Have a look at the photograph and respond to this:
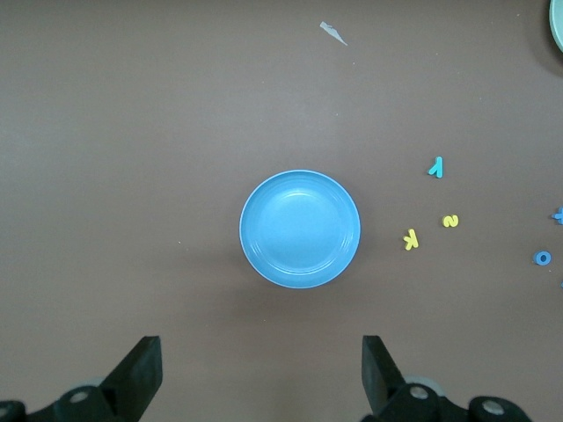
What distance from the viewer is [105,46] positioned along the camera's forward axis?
0.551 metres

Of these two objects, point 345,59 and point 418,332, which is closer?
point 345,59

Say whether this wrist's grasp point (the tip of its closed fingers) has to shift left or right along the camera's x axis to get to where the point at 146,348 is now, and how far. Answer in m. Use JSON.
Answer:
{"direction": "left", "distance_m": 0.045}

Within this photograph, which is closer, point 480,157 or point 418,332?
point 480,157

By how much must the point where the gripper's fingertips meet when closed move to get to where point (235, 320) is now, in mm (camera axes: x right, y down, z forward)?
(-76, 125, 439)

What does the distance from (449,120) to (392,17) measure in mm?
189

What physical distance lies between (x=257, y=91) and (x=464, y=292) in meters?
0.494

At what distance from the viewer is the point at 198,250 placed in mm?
589

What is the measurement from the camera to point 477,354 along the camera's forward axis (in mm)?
605

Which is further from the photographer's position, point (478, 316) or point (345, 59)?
point (478, 316)

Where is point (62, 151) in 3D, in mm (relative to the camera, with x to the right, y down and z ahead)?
(-375, -107, 572)

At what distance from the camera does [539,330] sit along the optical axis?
23.53 inches

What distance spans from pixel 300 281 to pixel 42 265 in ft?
1.493

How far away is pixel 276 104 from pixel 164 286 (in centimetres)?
36.7

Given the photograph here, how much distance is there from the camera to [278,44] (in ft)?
1.794

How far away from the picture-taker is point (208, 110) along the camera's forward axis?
0.561m

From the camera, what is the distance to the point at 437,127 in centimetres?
55.9

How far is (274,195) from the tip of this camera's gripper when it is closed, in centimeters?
41.5

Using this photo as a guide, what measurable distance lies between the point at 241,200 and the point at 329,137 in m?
0.180

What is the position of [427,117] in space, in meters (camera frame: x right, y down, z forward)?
(0.236, -0.160, 0.558)

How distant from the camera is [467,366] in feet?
1.992

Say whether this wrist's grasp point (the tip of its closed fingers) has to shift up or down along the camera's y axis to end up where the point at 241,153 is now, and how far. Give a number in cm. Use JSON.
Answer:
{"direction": "up", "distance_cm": 16.5}

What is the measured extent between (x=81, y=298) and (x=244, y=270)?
0.297 metres

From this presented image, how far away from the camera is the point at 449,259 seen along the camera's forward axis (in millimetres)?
585

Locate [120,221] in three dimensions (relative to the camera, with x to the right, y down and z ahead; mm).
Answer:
(-282, 11, 585)
